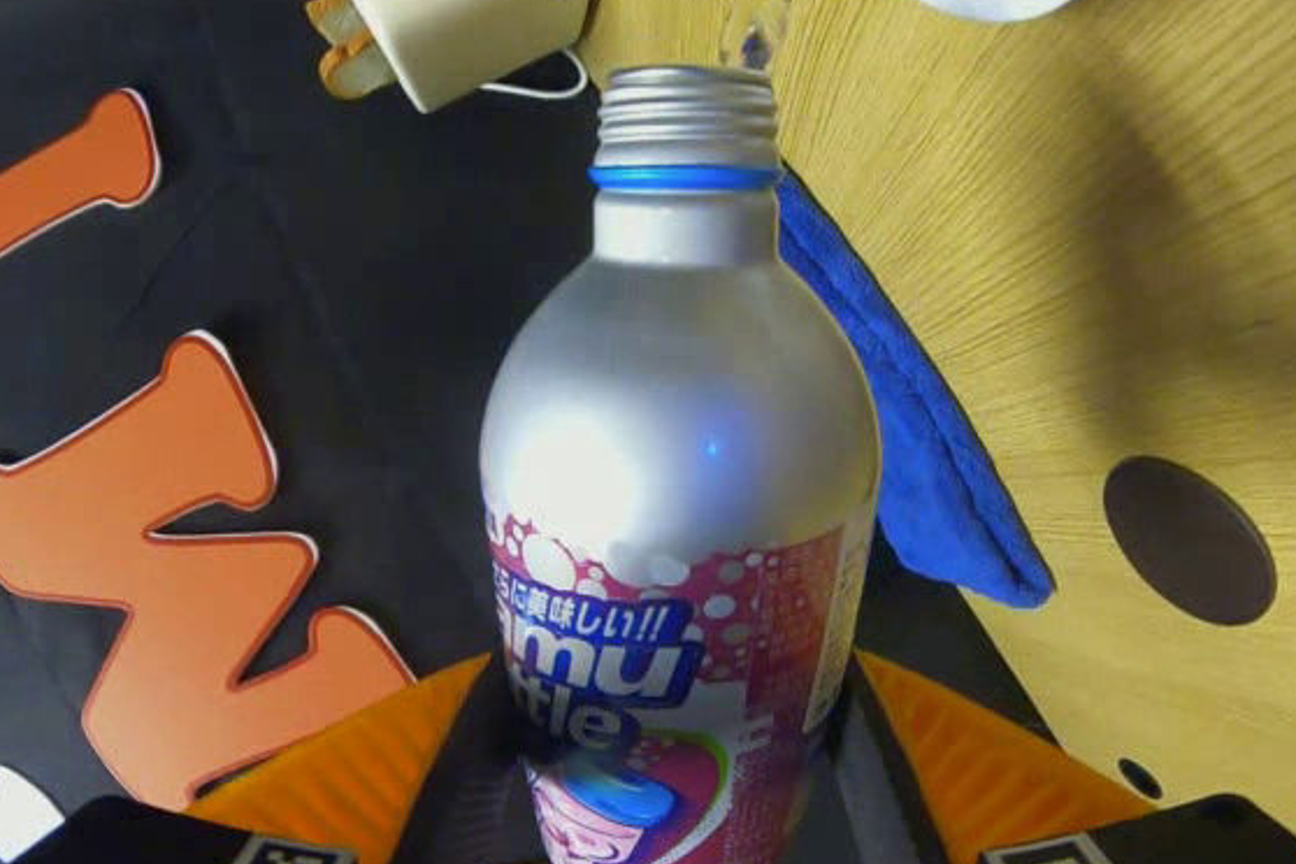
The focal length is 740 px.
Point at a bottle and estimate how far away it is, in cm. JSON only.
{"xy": [674, 409], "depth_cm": 8.8}
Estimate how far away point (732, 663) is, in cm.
9.3
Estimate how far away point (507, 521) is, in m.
0.098
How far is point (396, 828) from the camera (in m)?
0.078
